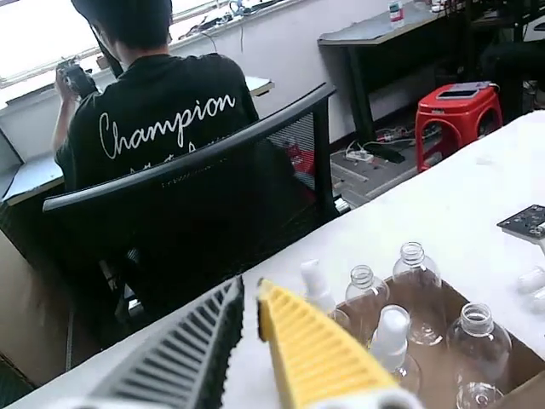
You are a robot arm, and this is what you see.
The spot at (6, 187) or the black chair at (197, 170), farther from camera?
The spot at (6, 187).

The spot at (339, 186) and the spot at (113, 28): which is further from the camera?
The spot at (339, 186).

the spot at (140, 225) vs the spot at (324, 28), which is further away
The spot at (324, 28).

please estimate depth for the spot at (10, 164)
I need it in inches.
70.2 inches.

